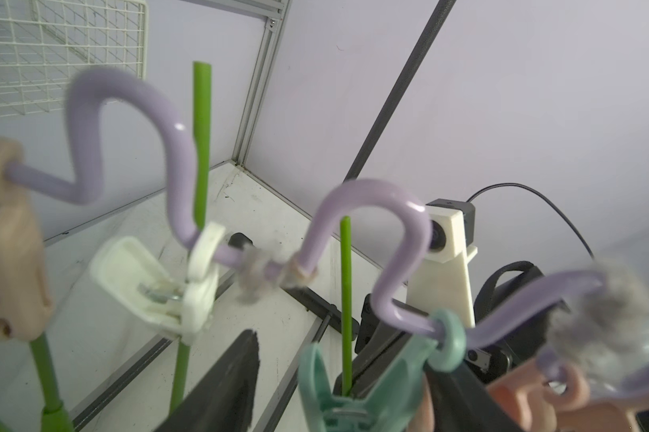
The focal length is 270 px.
<question>Give me the in-plane correction for aiming the gripper at the green stem @ (347, 386). Report lengths in m. Roughly is fine.</question>
<answer>right 0.00 meters, then down 0.05 meters</answer>
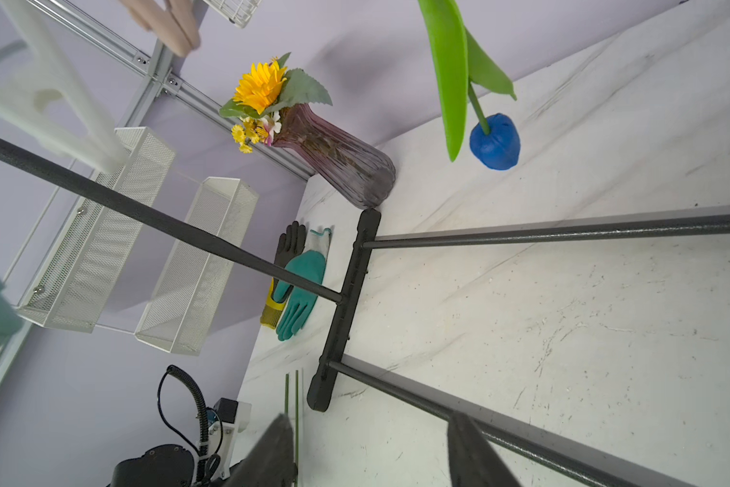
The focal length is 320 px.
<question>Give me the in-plane correction for aiming the gripper at the sunflower @ (262, 84). Report lengths in m. Roughly is fine.</question>
<answer>left 0.14 meters, then up 0.08 meters</answer>
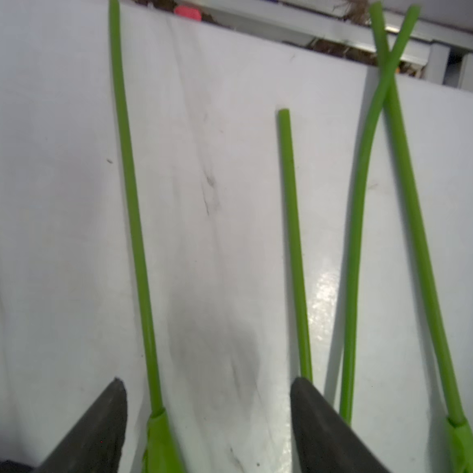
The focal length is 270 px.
<question>Give me the in-plane correction for aiming the gripper at the green stem @ (128, 167). Report lengths in m. Roughly is fine.</question>
<answer>left 0.04 meters, then up 0.06 meters</answer>
